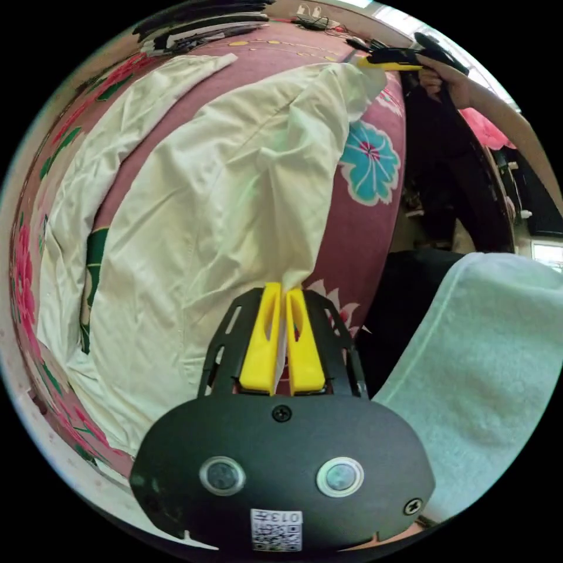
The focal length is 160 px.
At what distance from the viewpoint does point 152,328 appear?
186 mm

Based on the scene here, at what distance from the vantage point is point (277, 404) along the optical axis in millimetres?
48
